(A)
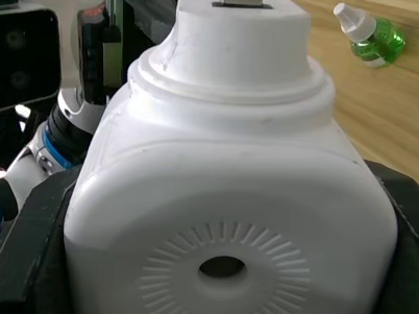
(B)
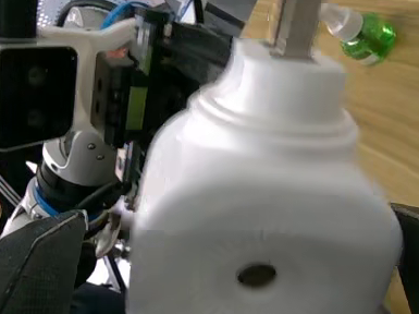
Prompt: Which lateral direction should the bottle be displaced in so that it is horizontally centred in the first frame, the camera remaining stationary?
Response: left

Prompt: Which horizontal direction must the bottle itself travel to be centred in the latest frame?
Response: left

